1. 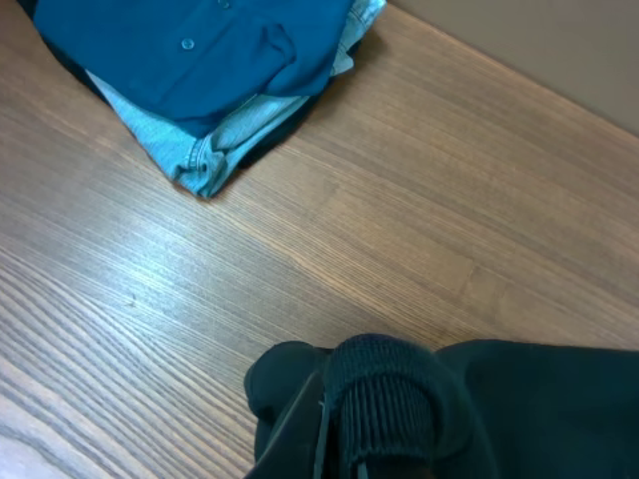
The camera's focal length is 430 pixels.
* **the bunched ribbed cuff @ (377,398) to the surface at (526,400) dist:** 36 cm
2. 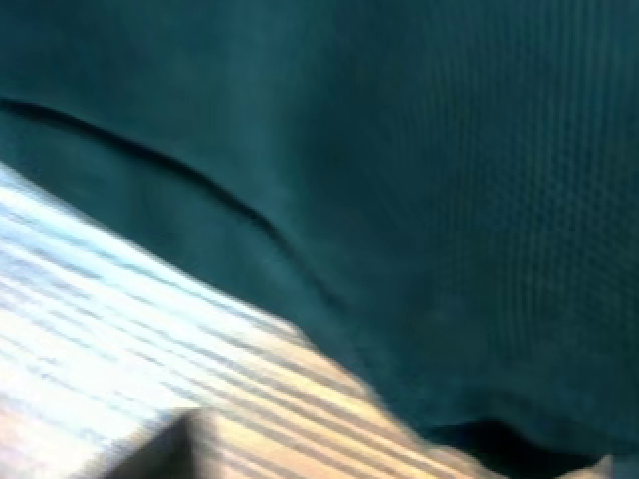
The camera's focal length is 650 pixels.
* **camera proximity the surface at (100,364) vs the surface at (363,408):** the surface at (363,408)
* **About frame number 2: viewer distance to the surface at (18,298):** 16 cm
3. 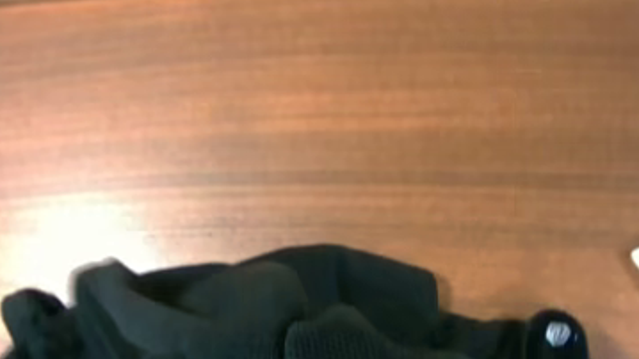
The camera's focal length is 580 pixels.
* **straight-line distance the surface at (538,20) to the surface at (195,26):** 34 cm
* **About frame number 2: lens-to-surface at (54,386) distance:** 18 cm
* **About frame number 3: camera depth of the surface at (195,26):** 61 cm
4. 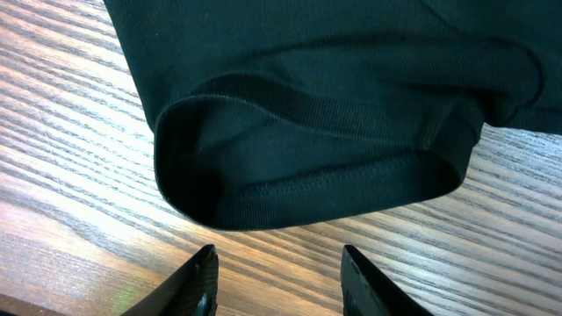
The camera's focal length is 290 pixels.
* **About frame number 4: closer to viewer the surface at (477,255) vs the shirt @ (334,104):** the shirt @ (334,104)
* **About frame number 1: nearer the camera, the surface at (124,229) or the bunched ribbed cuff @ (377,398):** the bunched ribbed cuff @ (377,398)
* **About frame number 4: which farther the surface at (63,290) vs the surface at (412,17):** the surface at (63,290)
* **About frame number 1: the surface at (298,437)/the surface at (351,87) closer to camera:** the surface at (298,437)
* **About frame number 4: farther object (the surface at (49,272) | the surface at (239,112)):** the surface at (49,272)
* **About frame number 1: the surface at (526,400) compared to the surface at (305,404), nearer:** the surface at (305,404)
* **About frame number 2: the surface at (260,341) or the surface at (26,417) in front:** the surface at (260,341)
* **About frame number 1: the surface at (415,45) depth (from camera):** 54 cm
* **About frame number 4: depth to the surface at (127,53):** 12 cm
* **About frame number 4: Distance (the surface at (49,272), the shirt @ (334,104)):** 22 cm
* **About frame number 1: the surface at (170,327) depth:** 38 cm
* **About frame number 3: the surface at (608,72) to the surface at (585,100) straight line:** 3 cm
